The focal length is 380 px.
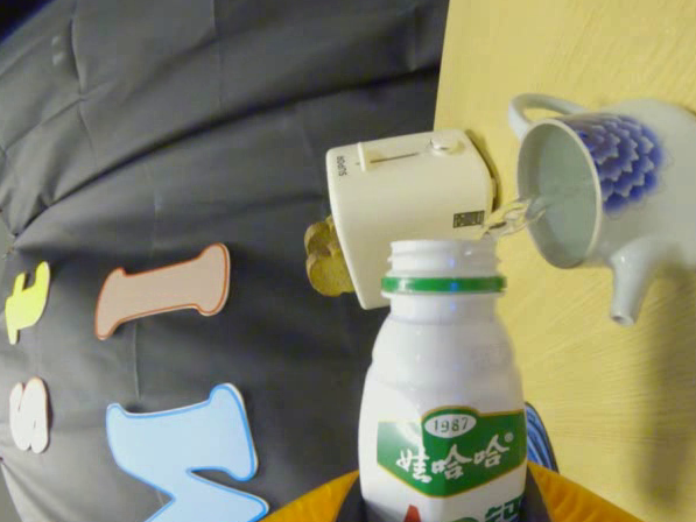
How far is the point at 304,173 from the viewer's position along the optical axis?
718 millimetres

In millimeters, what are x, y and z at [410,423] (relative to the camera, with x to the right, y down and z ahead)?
(16, 51, 93)

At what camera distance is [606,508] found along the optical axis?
69 mm

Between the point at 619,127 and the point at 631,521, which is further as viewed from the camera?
the point at 619,127

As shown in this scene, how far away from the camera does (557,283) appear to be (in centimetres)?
29.2

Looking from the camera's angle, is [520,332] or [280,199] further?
[280,199]

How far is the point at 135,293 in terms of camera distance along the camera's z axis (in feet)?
2.288

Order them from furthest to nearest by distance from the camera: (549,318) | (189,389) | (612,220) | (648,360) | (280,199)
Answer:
(280,199), (189,389), (549,318), (648,360), (612,220)

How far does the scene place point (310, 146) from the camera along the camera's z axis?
0.668 metres

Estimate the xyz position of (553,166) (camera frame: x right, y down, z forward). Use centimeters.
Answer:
(10.2, -6.0, 16.6)

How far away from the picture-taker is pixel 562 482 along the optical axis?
0.092 meters

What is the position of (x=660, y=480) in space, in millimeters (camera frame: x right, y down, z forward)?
(217, 176, 150)

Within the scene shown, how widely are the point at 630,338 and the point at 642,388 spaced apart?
0.044 m

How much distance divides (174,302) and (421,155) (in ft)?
1.779

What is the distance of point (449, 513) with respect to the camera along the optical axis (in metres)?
0.085

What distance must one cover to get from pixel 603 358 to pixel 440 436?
0.743ft

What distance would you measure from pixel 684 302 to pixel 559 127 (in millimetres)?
134

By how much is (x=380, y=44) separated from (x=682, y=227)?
0.650 metres

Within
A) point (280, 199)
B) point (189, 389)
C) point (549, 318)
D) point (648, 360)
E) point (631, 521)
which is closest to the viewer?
point (631, 521)

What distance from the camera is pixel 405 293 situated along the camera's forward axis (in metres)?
0.104

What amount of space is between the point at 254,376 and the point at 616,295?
54.7cm

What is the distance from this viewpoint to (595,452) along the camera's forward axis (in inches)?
9.59

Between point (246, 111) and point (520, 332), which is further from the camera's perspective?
point (246, 111)
